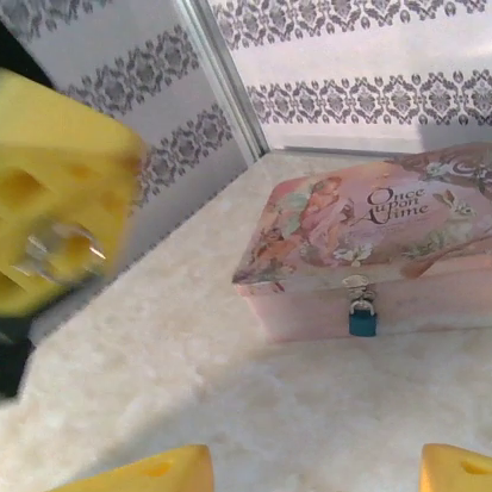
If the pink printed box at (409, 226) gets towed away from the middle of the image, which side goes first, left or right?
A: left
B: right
B
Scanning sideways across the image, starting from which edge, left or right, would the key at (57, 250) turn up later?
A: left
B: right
B
